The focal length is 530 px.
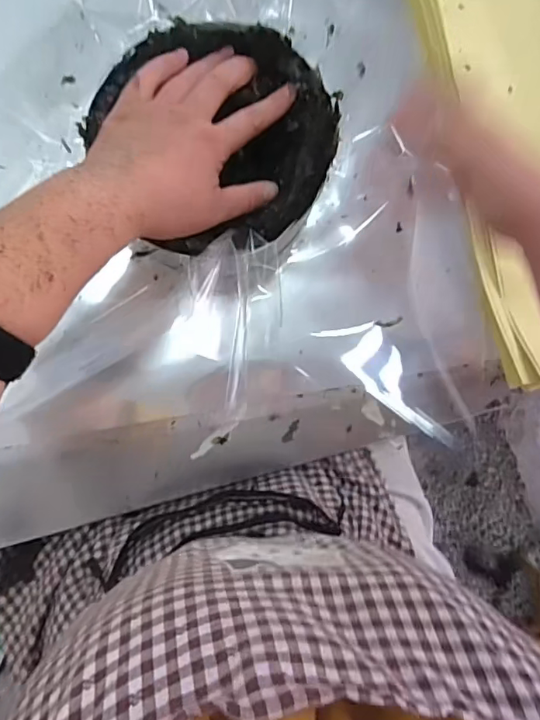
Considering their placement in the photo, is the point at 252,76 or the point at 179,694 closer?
the point at 179,694

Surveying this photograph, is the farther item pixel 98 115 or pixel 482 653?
pixel 98 115

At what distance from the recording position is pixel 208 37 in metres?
0.38

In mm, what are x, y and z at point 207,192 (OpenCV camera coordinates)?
(-42, -115, 354)

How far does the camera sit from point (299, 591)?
24.8 centimetres

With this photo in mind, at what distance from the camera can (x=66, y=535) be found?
494mm

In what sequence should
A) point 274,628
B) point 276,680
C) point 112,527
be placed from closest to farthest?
point 276,680, point 274,628, point 112,527

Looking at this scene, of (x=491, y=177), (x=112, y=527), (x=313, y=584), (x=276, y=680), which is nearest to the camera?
(x=276, y=680)

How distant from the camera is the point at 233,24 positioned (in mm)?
371

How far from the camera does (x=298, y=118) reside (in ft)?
1.28

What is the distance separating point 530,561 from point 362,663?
113.7 cm

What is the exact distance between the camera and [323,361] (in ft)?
1.55

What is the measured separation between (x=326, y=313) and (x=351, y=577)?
26.2cm

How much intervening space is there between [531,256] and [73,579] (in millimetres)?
433

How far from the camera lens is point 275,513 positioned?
0.45m

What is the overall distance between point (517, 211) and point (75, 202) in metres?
0.28

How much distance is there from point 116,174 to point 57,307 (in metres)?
0.09

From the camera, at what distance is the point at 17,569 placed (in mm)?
489

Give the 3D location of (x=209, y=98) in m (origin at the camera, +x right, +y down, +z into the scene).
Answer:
(-0.043, -0.191, 0.370)

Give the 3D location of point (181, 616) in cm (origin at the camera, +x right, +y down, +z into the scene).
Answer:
(-3.4, 10.0, 22.4)

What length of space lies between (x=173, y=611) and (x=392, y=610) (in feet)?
0.31

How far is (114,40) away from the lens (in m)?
0.37

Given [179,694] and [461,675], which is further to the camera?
[461,675]
